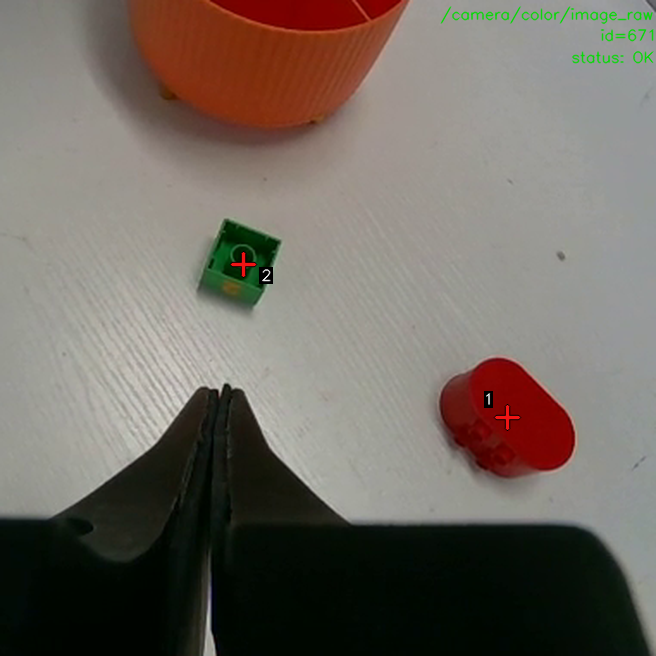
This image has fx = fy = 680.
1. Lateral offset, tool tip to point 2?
0.3 centimeters to the right
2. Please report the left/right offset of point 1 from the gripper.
13.3 centimeters to the right
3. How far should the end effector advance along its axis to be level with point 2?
16.9 centimeters
